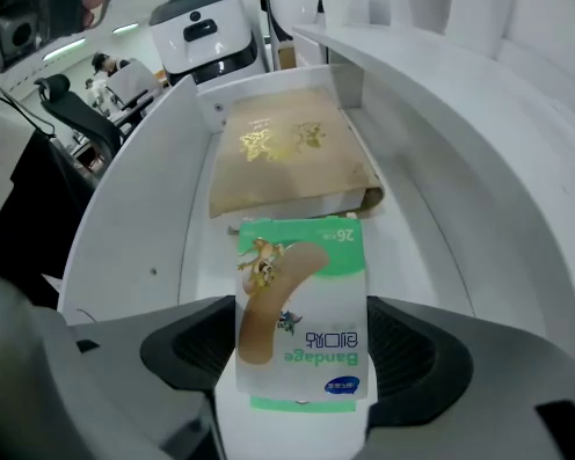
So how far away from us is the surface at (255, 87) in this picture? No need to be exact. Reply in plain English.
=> 22 cm, roughly.
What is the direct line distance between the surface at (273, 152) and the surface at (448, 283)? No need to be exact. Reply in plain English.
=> They're about 21 cm apart.
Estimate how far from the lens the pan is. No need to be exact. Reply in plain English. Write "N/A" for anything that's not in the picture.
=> N/A
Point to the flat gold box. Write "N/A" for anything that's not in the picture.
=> (283, 157)
